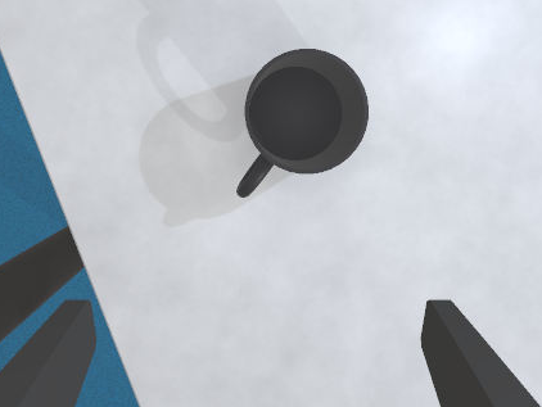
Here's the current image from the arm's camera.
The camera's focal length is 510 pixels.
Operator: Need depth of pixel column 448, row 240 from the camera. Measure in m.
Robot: 0.458 m.
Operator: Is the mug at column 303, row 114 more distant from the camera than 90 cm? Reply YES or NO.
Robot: NO.
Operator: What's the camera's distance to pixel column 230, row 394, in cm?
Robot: 47.2 cm.
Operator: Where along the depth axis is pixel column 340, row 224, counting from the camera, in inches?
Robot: 17.8 in.
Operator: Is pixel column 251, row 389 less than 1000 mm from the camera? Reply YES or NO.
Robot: YES.
